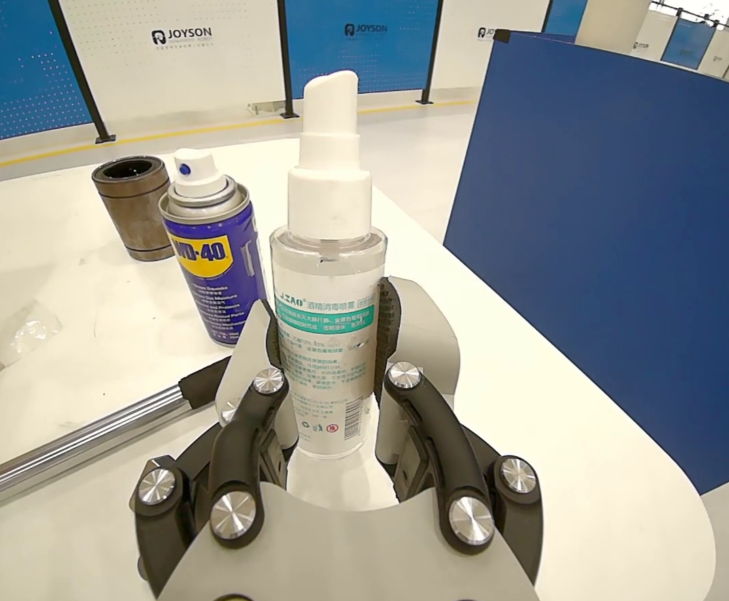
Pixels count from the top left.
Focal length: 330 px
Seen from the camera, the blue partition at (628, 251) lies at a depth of 17 inches.
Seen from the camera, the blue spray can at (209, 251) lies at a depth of 6 inches.
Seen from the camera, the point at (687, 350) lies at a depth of 16 inches.
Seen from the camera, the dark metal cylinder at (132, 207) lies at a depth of 9 inches.
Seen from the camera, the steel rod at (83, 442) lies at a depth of 6 inches.
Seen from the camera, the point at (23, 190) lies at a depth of 14 inches.
